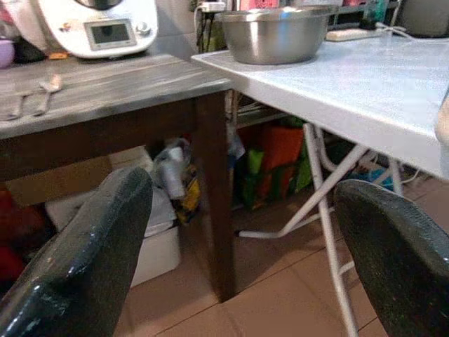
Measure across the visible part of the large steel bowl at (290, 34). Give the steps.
Actual size ≈ 23.2 cm
Opposite edges: (226, 40), (326, 32)
Size in pixels = √((326 - 226)² + (40 - 32)²) = 100 px
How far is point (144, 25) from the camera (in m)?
0.797
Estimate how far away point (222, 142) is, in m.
0.617
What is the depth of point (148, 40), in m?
0.799
